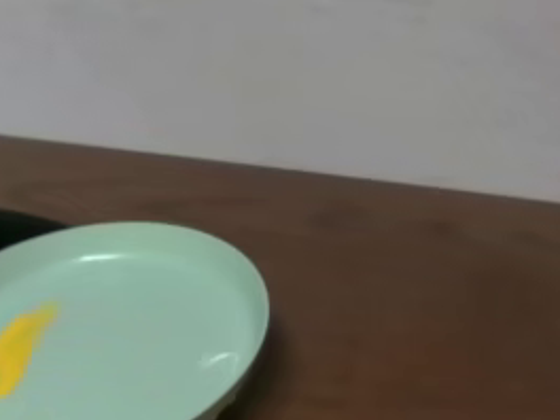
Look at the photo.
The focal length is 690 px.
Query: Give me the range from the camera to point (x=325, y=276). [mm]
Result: Approximately 465 mm
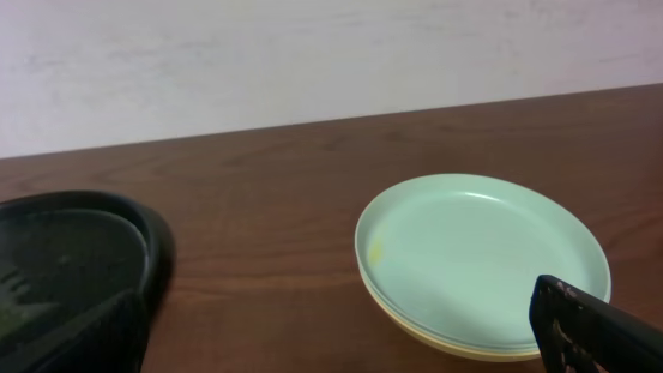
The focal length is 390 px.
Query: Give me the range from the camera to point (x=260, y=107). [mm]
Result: Approximately 597 mm
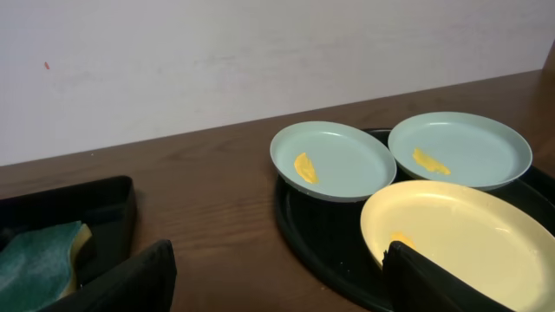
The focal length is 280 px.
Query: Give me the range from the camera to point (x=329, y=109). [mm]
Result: Approximately 667 mm
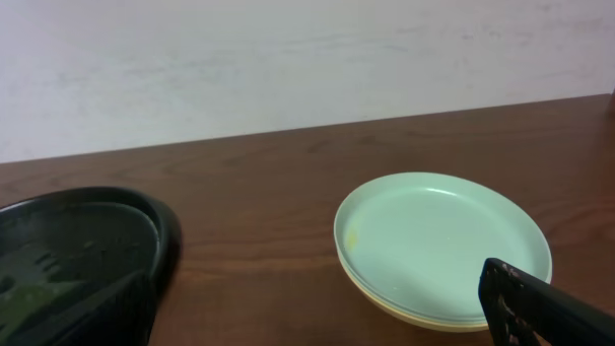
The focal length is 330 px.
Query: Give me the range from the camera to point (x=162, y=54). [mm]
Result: Approximately 541 mm
